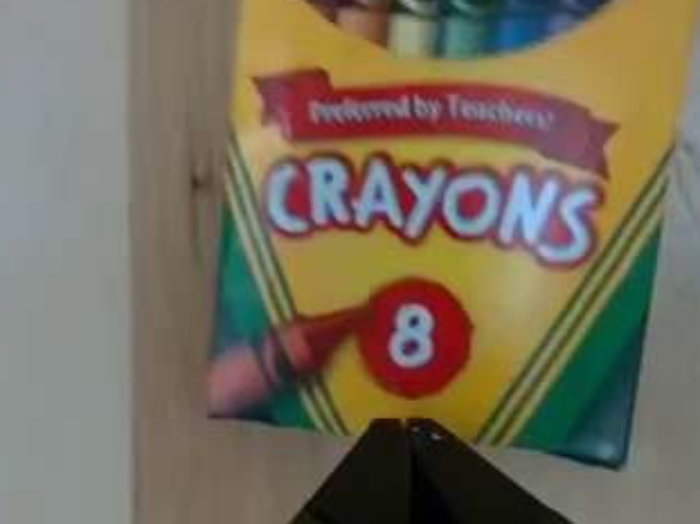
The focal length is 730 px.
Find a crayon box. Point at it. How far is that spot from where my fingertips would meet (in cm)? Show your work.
Where the fingertips would meet: at (403, 448), depth ≈ 10.9 cm
Crayon box: at (464, 41), depth ≈ 10.8 cm
Ahead = object depth - fingertip depth = 10.8 - 10.9 = -0.1 cm
Right of the fingertips ≈ 0.9 cm
Down from the fingertips ≈ -6.1 cm
Total distance = sqrt(ahead^2 + right^2 + down^2) = sqrt((-0.1)^2 + 0.9^2 + (-6.1)^2) = 6.2 cm
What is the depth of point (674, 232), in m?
0.120
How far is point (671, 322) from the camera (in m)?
0.121
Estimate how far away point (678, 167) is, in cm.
11.8
